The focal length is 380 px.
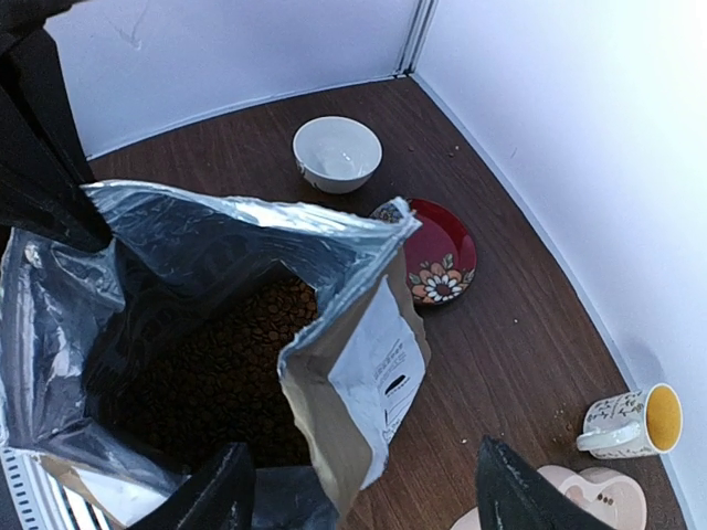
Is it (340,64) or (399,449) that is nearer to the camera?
(399,449)

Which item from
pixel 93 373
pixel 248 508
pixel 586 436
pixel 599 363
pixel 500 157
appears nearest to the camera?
pixel 248 508

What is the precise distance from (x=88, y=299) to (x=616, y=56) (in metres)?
0.57

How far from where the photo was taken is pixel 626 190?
0.42 meters

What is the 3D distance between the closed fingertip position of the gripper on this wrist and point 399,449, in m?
0.33

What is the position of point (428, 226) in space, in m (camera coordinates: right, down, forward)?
(0.095, -0.049, 0.512)

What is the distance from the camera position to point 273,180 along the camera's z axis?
0.51 meters

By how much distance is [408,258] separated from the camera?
484 mm

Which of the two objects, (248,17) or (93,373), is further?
(248,17)

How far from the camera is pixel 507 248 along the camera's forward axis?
0.53m

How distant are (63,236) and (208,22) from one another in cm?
50.8

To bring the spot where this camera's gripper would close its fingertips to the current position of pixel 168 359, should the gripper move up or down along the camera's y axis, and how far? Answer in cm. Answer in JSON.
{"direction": "down", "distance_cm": 2.4}

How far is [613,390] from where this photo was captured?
45.6cm

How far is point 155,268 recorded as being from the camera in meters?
0.17

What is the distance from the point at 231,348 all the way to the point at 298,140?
0.30m

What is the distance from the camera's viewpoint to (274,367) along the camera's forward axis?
0.28 m

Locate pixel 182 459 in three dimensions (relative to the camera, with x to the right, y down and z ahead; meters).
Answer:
(-0.131, 0.147, 0.231)

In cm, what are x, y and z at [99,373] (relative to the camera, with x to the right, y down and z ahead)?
(-13.5, 5.8, 15.7)

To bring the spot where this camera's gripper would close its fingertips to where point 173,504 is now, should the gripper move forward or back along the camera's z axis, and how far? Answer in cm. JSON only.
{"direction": "back", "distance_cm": 3.3}

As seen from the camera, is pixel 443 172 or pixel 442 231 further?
pixel 443 172

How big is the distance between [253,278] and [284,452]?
138 millimetres

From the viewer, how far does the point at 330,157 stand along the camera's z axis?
0.52 meters

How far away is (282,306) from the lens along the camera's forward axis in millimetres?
303

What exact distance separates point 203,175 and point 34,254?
0.42 meters

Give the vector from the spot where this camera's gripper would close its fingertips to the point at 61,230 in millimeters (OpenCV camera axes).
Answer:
(-111, -66, 15)

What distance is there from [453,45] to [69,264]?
688 millimetres

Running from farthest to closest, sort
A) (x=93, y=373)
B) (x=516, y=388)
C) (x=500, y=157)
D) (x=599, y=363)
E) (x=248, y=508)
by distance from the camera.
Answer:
(x=500, y=157) > (x=599, y=363) > (x=516, y=388) > (x=93, y=373) > (x=248, y=508)
